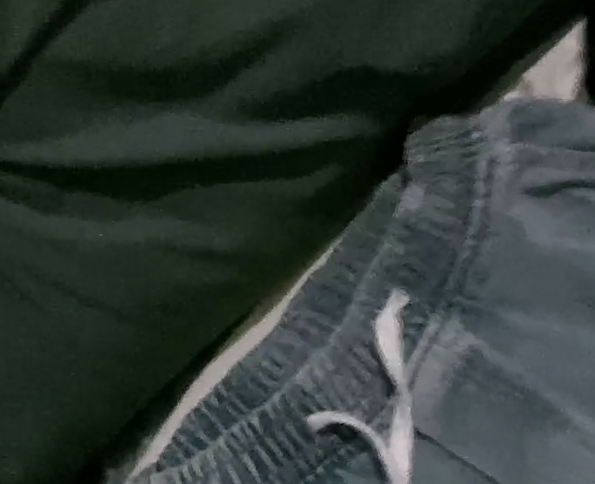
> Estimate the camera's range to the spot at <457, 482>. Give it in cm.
About 25.6 centimetres.
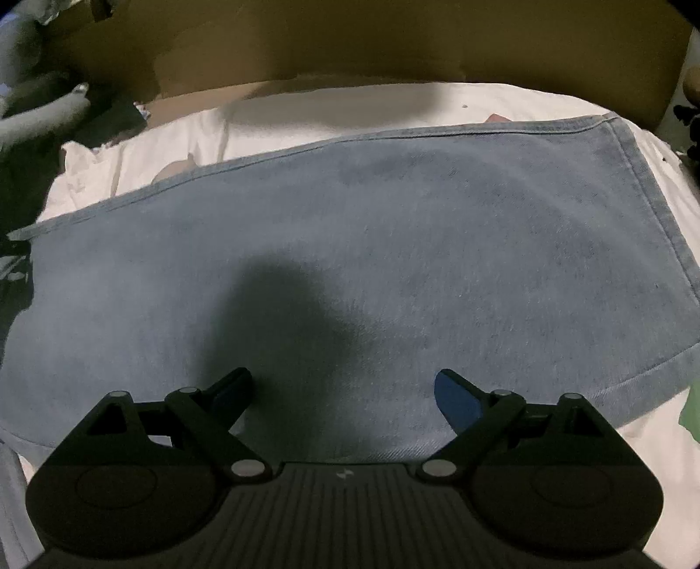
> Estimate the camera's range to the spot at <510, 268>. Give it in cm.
About 15.0 centimetres.
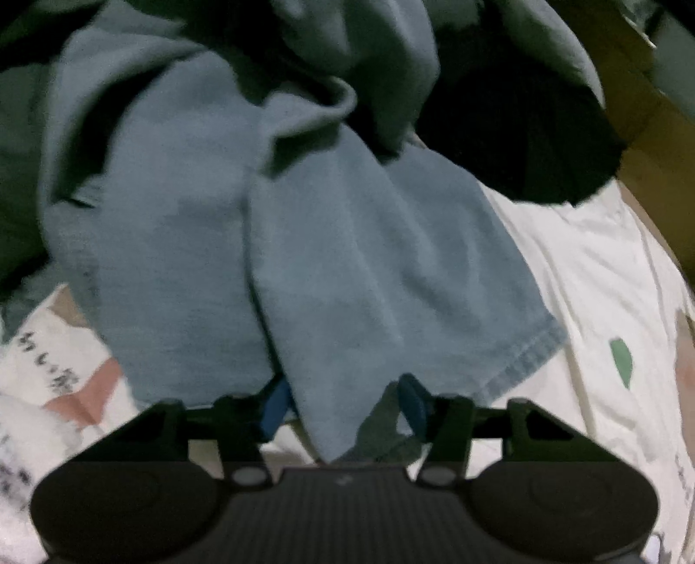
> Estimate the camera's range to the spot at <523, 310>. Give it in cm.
About 21.1 centimetres.
